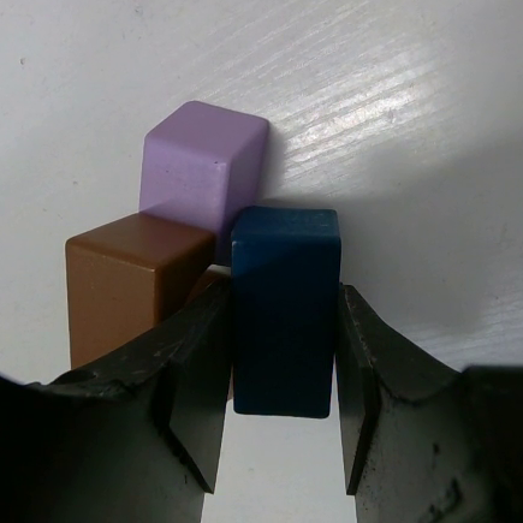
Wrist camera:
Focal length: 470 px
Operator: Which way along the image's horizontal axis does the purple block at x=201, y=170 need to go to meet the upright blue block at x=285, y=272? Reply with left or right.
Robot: right
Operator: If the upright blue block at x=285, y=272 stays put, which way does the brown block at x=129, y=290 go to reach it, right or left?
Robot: right
